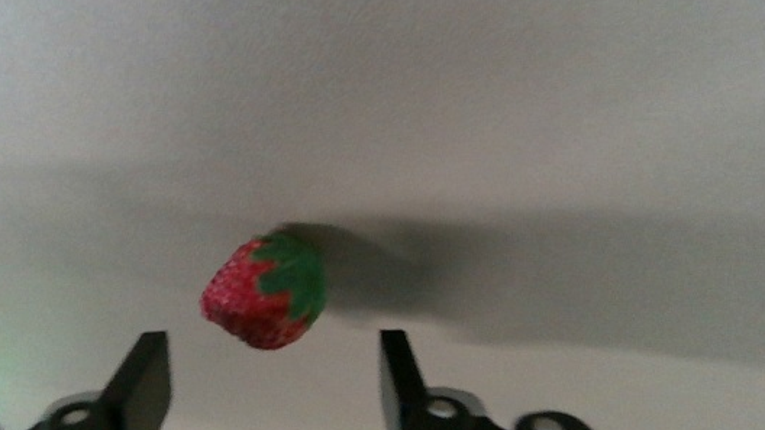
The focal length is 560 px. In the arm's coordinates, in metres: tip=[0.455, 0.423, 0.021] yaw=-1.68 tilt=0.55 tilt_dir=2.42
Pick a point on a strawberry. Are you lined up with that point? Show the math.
Strawberry: at (267, 294)
Spot straight below the gripper: (302, 292)
Error right in the image ≈ -0.002 m
Error up in the image ≈ 0.024 m
Image right, in the arm's axes = (cos(yaw), sin(yaw)) = (cos(-1.68), sin(-1.68)) = (-0.109, -0.994)
Image up, in the arm's axes = (-sin(yaw), cos(yaw)) = (0.994, -0.109)
Move = error right * image right + error up * image up = -0.002 * (-0.109, -0.994) + 0.024 * (0.994, -0.109) = (0.024, -0.001) m
Target = tip + move = (0.455, 0.423) + (0.024, -0.001) = (0.479, 0.422) m
Length of the move = sqrt(0.024^2 + (-0.001)^2) = 0.024 m
Lined up (within 0.02 m)? 0.024 >= 0.02, so no
